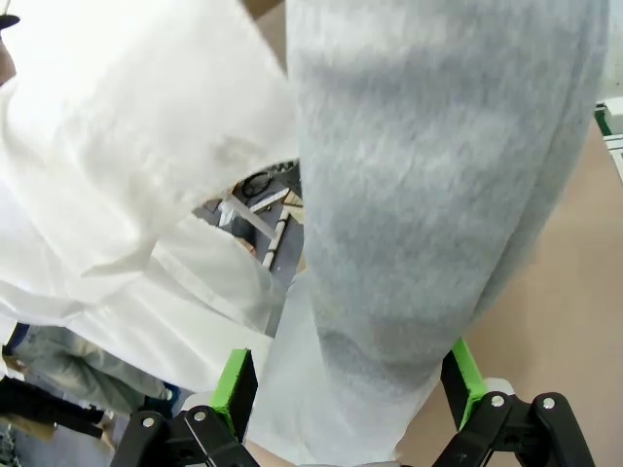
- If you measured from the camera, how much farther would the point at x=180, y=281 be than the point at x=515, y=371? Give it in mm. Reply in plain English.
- It's 190 mm farther away.
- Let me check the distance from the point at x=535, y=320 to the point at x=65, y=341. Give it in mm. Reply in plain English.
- 1932 mm
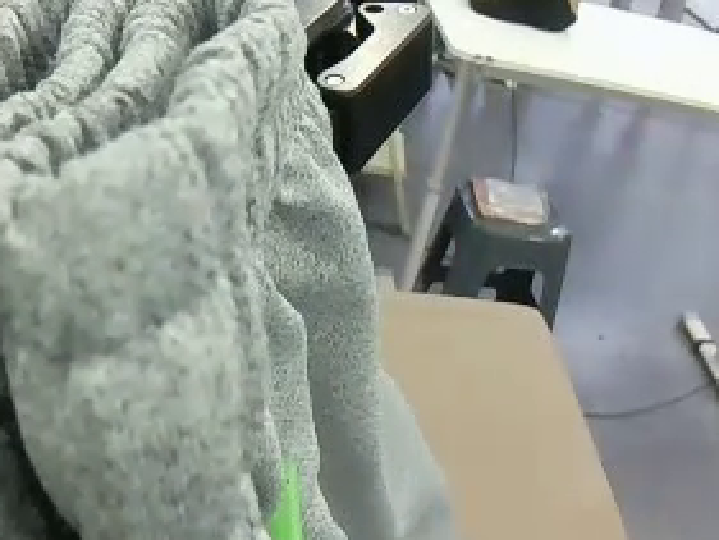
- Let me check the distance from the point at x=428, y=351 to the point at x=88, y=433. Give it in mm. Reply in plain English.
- 821 mm
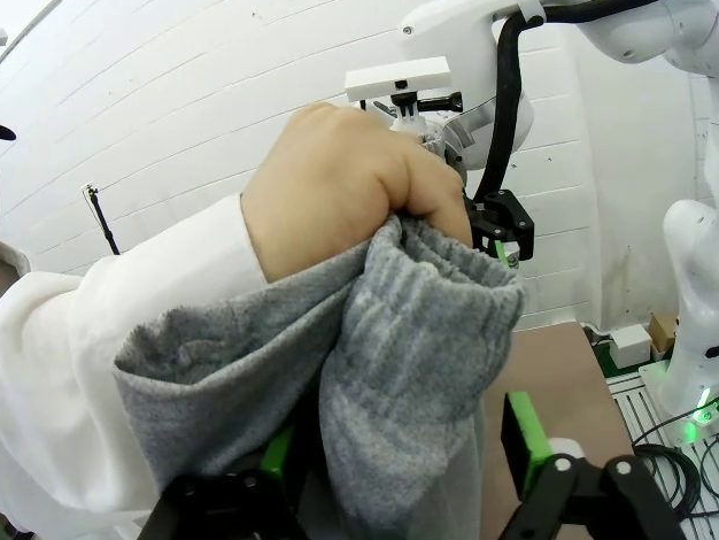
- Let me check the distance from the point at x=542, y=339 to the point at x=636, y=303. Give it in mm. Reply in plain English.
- 1362 mm
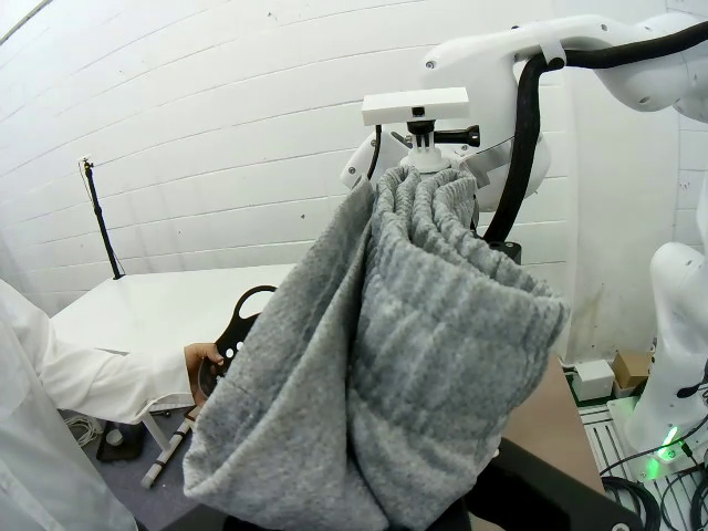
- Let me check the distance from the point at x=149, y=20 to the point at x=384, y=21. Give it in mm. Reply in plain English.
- 1117 mm
